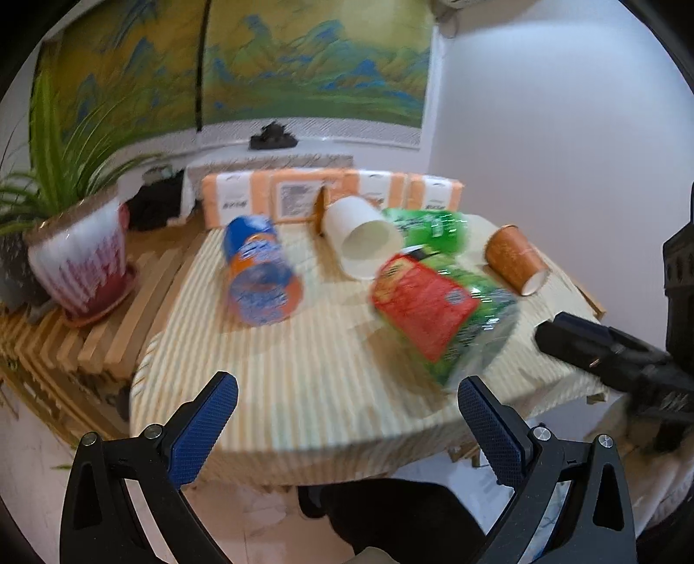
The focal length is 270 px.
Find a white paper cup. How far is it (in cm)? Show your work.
Pixel: (362, 239)
Edges: (337, 257), (379, 212)
Size in pixels = √((379 - 337)² + (257 - 212)²) = 62 px
Physical size ≈ 6.7 cm
Distance from the camera = focal length × physical size / size in pixels = 270 × 6.7 / 62 = 29.2 cm
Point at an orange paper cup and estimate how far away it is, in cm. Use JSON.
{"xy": [509, 253], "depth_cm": 31.3}
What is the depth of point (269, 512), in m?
0.607
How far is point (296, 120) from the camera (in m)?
1.425
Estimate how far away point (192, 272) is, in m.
0.296
